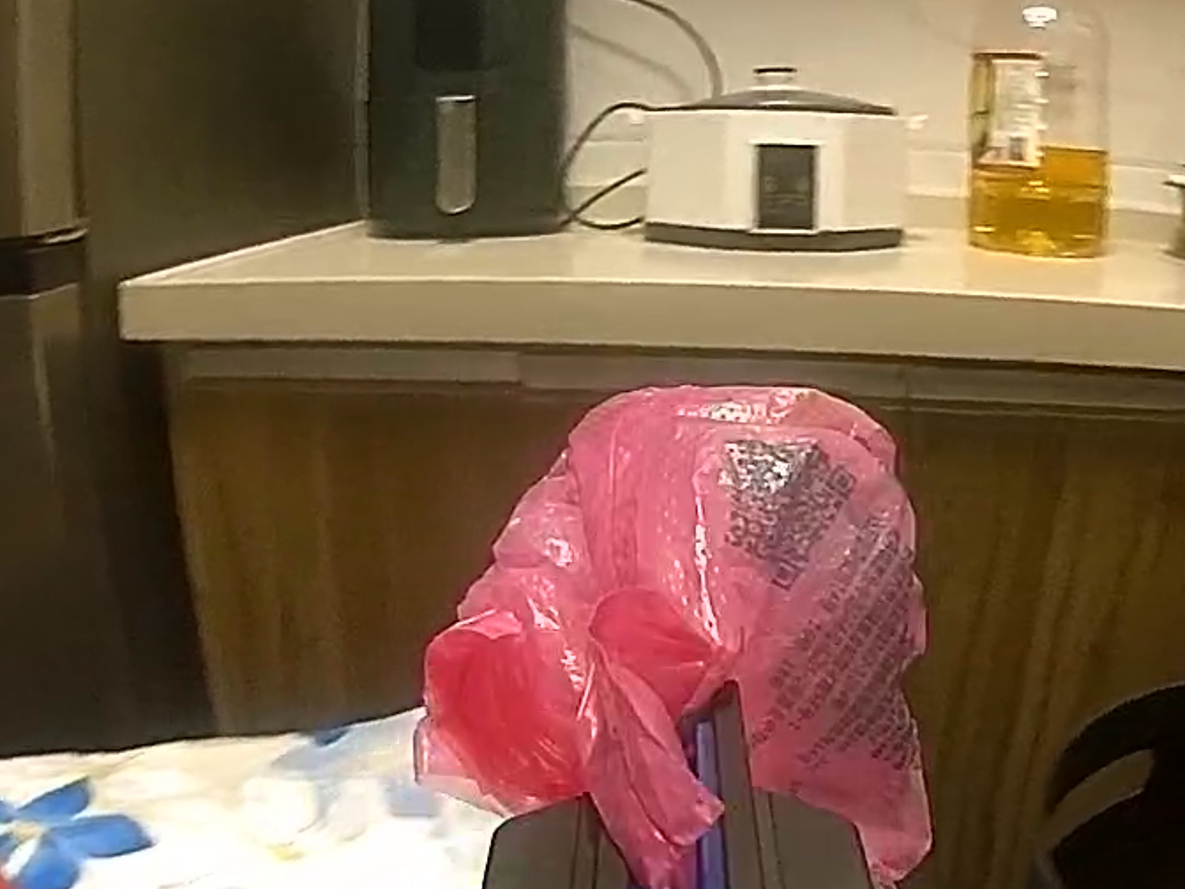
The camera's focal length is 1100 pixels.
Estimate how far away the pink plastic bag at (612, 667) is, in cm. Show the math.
Real size ≈ 5.8 cm
Edge pixels: (424, 673), (911, 660)
Size in the image = √((911 - 424)² + (673 - 660)²) = 487 px
Distance from the camera = focal length · real size / size in the image = 1100 · 5.8 / 487 = 13.1 cm
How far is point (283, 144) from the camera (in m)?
1.108
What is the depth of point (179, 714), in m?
0.918
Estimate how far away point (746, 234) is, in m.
1.009
